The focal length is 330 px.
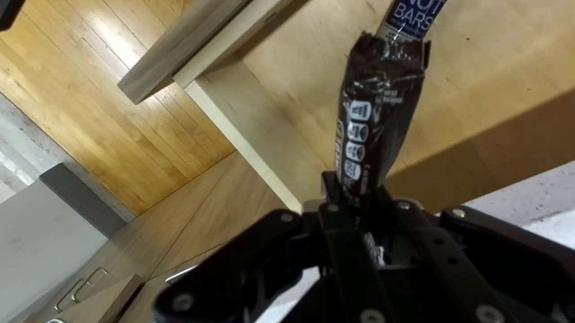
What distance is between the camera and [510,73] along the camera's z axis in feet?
0.926

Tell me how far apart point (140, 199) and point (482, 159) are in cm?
164.3

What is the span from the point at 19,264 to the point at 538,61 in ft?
5.743

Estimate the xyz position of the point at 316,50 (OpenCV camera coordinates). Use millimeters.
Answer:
(25, -107, 316)

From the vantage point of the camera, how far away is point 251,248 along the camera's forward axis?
0.104 meters

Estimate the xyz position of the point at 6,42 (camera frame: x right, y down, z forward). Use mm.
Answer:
(-1202, -505, 1398)

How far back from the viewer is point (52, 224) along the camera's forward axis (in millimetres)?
1497

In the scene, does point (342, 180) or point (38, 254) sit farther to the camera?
point (38, 254)

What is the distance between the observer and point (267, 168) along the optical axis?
0.944ft

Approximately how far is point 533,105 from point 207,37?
0.279 meters

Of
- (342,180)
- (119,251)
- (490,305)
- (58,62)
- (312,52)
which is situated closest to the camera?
(490,305)

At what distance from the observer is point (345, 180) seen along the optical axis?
13.7cm

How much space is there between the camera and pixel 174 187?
1548 mm

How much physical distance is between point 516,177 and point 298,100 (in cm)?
22.9

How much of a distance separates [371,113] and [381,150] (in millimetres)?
17

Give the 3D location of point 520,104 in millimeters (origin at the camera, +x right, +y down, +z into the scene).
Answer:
(204, -50, 291)

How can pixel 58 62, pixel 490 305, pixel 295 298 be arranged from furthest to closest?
pixel 58 62, pixel 295 298, pixel 490 305

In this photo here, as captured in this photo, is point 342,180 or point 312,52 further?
point 312,52

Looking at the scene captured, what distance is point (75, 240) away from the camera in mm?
1550

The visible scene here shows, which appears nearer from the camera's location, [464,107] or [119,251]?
[464,107]

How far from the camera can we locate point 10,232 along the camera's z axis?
1350 millimetres

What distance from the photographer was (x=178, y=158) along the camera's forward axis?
1452mm

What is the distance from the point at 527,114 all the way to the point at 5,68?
192.6 cm
